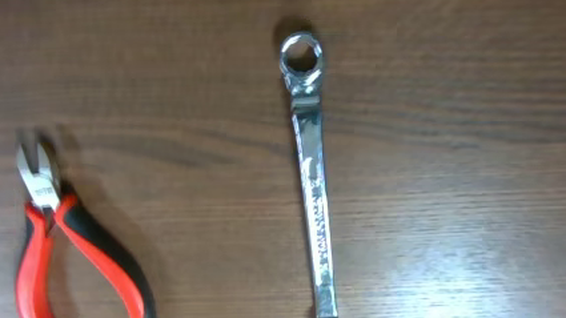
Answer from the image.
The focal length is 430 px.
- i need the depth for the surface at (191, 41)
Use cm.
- 19.0 cm.
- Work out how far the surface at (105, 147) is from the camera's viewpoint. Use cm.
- 20.5 cm.
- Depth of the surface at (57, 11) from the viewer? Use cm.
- 19.0 cm.
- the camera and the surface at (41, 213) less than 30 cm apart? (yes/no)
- Yes.
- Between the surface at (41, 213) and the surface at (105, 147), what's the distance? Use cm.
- 4.3 cm.
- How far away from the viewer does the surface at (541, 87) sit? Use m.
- 0.185 m.
